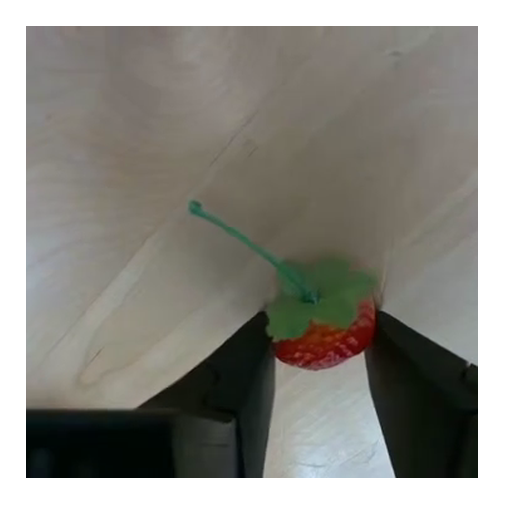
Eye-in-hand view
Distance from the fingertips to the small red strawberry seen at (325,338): 15 millimeters.
